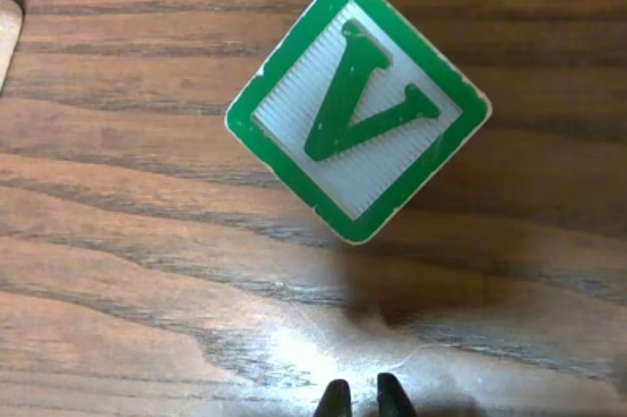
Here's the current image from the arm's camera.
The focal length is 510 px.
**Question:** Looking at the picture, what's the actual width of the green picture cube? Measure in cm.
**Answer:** approximately 2.9 centimetres

